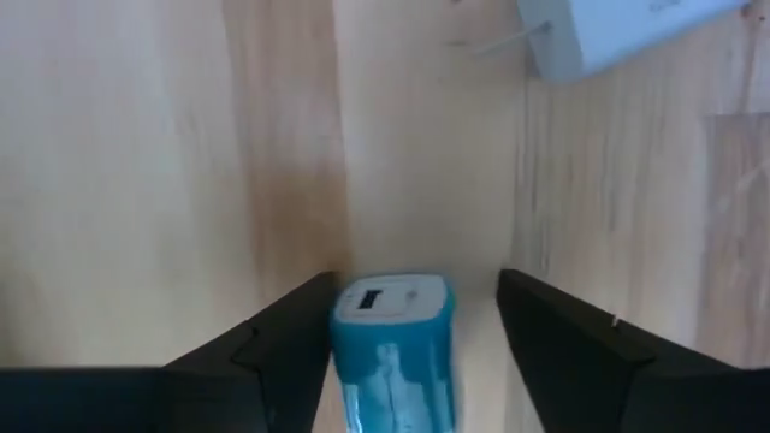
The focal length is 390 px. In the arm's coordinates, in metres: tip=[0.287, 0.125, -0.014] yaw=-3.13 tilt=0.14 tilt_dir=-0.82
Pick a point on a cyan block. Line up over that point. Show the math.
Cyan block: at (394, 350)
Where the gripper would land: (423, 288)
Gap right in the picture ≈ -0.005 m
Gap up in the picture ≈ 0.000 m
Picture right, in the arm's axes = (cos(yaw), sin(yaw)) = (cos(-3.13), sin(-3.13)) = (-1.000, -0.012)
Picture up, in the arm's axes = (-sin(yaw), cos(yaw)) = (0.012, -1.000)
Move = gap right × picture right + gap up × picture up = -0.005 × (-1.000, -0.012) + 0.000 × (0.012, -1.000) = (0.005, 0.000) m
Goal = tip + move = (0.287, 0.125) + (0.005, 0.000) = (0.292, 0.125) m
Length of the move = √(0.005² + 0.000²) = 0.005 m
Already lined up (within 0.02 m)? 0.005 < 0.02, so yes
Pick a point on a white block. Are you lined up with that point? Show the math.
White block: at (614, 30)
Where the gripper would land: (423, 288)
Gap right in the picture ≈ 0.034 m
Gap up in the picture ≈ 0.062 m
Picture right, in the arm's axes = (cos(yaw), sin(yaw)) = (cos(-3.13), sin(-3.13)) = (-1.000, -0.012)
Picture up, in the arm's axes = (-sin(yaw), cos(yaw)) = (0.012, -1.000)
Move = gap right × picture right + gap up × picture up = 0.034 × (-1.000, -0.012) + 0.062 × (0.012, -1.000) = (-0.033, -0.062) m
Goal = tip + move = (0.287, 0.125) + (-0.033, -0.062) = (0.254, 0.063) m
Length of the move = √((-0.033)² + (-0.062)²) = 0.070 m
Lined up (within 0.02 m)? 0.070 ≥ 0.02, so no
